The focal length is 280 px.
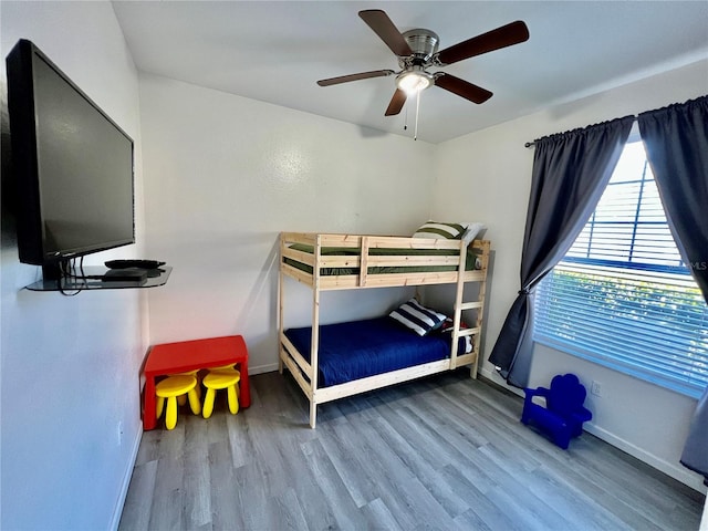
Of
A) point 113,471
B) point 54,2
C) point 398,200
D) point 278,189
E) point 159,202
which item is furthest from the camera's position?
point 398,200

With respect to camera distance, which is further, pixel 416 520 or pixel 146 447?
pixel 146 447

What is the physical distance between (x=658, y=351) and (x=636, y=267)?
0.56 metres

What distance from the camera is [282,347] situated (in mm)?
2812

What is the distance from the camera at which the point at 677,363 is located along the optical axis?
5.84 ft

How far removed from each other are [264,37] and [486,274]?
262 centimetres

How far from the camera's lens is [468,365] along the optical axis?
3.05 m

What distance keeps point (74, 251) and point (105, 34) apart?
134 cm

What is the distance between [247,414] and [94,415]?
3.95 ft

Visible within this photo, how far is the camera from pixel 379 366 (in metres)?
2.32

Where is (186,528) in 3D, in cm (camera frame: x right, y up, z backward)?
(-81, -126, -137)

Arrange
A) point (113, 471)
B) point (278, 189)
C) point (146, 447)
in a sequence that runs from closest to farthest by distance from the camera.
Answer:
point (113, 471) < point (146, 447) < point (278, 189)

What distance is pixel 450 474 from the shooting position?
176 cm

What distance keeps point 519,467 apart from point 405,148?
123 inches

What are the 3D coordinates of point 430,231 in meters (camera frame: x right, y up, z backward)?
(0.81, 0.36, -2.99)

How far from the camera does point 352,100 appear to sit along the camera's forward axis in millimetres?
2441

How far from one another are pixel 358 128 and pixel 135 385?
9.68 ft

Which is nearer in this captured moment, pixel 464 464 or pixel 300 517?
pixel 300 517

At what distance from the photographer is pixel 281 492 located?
61.9 inches

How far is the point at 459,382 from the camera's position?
2.86 metres

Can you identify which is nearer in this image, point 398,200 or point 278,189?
point 278,189

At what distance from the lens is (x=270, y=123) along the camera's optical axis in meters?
2.61

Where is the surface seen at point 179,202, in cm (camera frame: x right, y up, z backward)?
(-144, 52, -236)
